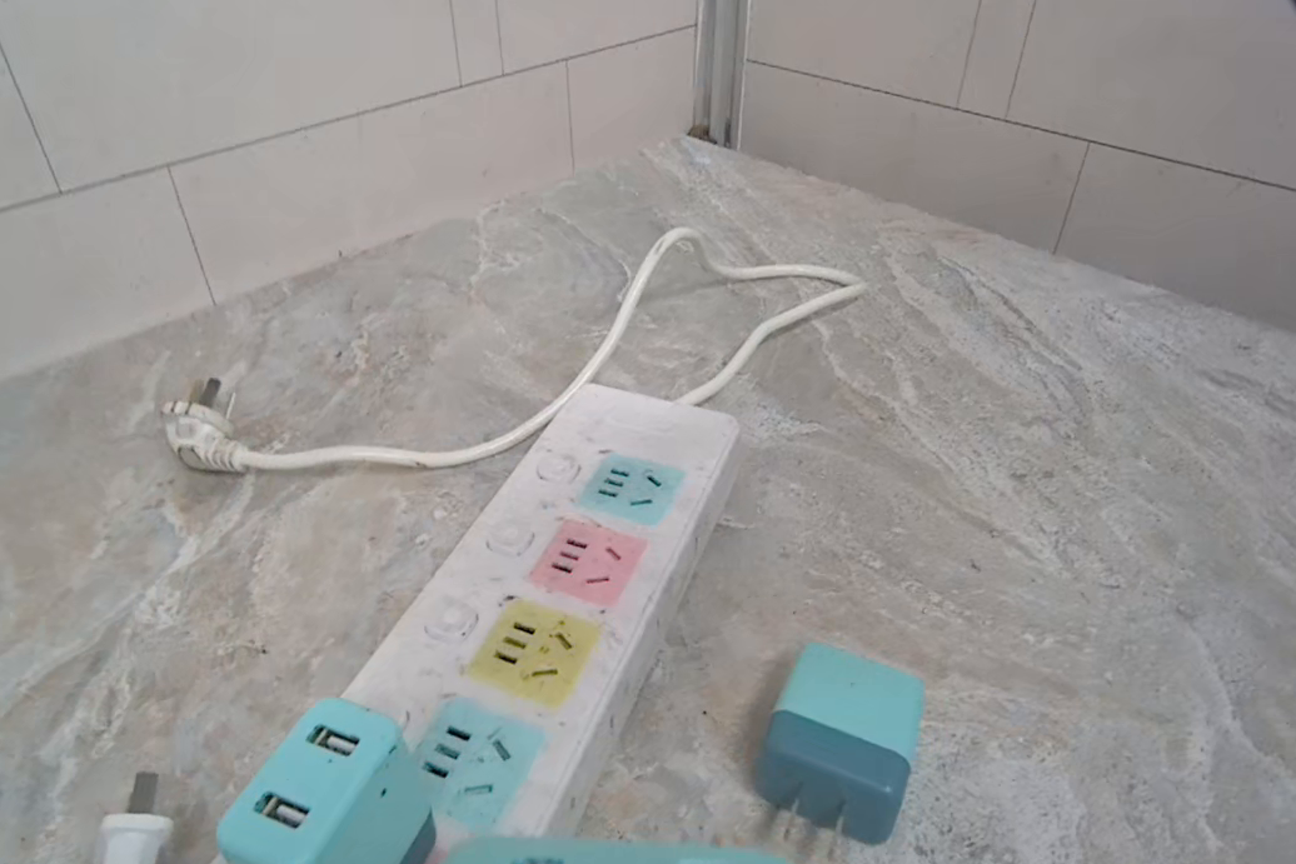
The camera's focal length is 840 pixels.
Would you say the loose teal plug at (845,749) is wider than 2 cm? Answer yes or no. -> yes
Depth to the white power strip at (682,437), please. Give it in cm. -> roughly 35.0 cm
